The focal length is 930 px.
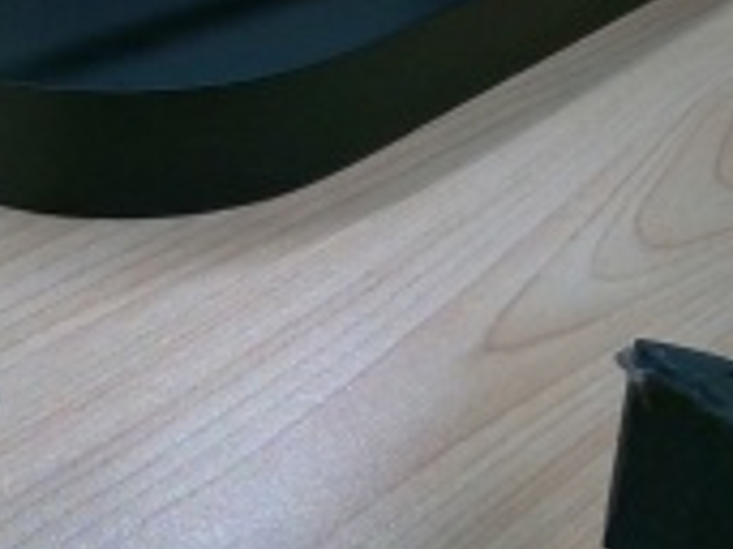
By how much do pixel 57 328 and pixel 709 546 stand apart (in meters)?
0.118

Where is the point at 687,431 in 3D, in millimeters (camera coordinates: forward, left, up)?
(91, -29, -15)

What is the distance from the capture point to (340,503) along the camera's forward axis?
0.147 metres

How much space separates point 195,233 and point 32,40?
0.267 ft

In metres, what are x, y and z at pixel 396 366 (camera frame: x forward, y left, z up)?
(0.169, -0.005, -0.017)

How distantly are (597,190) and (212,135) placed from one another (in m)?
0.084

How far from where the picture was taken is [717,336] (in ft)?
0.600

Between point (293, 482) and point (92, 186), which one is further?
point (92, 186)

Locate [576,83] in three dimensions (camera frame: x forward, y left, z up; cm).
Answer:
(24.0, -4.9, 4.5)

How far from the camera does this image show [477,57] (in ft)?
0.731

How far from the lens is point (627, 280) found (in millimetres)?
191

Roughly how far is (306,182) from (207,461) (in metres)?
0.073

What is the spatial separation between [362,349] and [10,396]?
0.063 meters

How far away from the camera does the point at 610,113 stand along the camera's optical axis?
0.231 meters

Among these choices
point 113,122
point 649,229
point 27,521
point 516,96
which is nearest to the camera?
point 27,521

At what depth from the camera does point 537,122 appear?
0.227 metres

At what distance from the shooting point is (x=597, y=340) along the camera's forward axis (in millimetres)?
178

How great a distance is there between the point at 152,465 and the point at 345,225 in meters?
0.069

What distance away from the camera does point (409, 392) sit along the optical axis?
16.5cm

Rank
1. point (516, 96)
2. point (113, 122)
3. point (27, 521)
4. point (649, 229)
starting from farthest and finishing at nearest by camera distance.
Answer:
point (516, 96) → point (649, 229) → point (113, 122) → point (27, 521)

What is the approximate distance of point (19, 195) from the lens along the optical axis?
183 millimetres

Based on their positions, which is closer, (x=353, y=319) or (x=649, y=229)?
(x=353, y=319)

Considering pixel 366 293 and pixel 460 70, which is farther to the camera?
pixel 460 70
